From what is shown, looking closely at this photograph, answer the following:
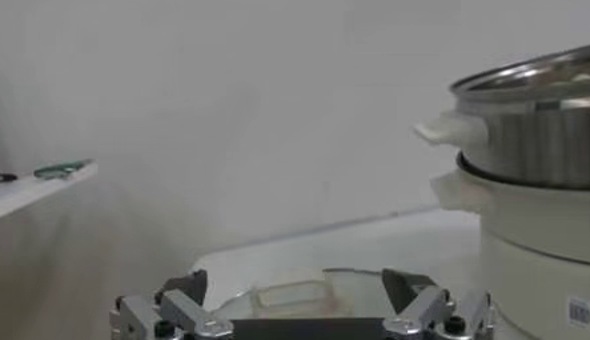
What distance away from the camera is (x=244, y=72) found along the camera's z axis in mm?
725

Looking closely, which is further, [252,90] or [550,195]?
[252,90]

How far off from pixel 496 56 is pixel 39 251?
2.921 feet

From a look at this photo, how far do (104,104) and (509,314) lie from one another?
68.6 cm

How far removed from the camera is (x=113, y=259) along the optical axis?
0.82m

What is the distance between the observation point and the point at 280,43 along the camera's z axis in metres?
0.71

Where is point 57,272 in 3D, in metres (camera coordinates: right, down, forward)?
(-0.471, 0.203, 0.838)

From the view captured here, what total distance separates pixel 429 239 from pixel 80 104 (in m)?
0.63

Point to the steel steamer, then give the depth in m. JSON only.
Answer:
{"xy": [589, 126], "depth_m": 0.285}

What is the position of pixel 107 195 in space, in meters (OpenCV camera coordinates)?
(-0.350, 0.047, 0.795)

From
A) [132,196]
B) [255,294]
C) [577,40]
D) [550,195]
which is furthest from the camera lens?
[132,196]

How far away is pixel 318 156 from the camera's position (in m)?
0.74

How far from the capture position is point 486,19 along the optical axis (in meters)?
0.68

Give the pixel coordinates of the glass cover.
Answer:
(289,294)

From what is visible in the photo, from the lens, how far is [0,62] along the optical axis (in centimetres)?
76.0

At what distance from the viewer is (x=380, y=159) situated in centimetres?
73.6

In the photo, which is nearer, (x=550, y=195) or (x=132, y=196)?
(x=550, y=195)

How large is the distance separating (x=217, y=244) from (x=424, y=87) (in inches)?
17.54

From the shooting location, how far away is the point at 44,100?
0.77 meters
